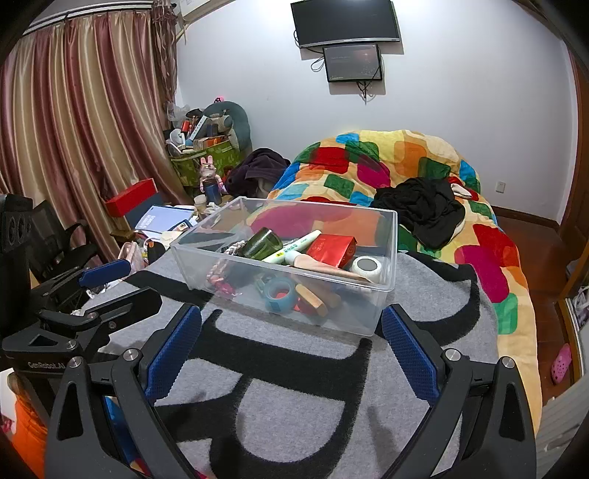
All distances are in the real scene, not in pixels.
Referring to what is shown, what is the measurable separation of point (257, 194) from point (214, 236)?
78.5 centimetres

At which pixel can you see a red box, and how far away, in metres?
(331, 249), 0.295 metres

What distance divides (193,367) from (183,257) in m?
0.135

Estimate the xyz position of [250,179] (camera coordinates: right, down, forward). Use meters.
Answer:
(-0.185, -0.308, 1.047)

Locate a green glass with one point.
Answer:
[262, 244]

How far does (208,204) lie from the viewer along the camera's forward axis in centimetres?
119.1

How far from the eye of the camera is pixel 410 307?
9.12 inches

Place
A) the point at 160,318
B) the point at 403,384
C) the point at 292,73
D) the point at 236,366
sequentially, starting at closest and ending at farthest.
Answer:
1. the point at 403,384
2. the point at 236,366
3. the point at 160,318
4. the point at 292,73

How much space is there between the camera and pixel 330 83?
1.369 m

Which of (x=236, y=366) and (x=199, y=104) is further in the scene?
(x=199, y=104)

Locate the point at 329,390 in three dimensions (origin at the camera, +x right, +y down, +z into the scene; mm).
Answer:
(35, 125, 164)

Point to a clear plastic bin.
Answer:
(391, 240)

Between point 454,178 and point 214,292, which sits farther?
point 454,178

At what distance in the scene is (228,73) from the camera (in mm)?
1543

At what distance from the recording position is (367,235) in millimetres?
317

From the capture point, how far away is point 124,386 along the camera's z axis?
45 millimetres

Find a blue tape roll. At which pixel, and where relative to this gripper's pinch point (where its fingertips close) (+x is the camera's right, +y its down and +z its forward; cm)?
(280, 293), offset (-1.0, 1.2, 9.5)

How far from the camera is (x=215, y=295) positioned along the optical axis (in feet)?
0.937

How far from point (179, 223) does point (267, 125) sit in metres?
1.314

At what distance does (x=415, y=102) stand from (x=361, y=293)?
1699 mm

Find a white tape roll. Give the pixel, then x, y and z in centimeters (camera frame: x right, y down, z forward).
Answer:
(366,267), at (9.6, 2.8, 26.8)

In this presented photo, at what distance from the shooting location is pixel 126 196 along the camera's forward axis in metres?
0.922
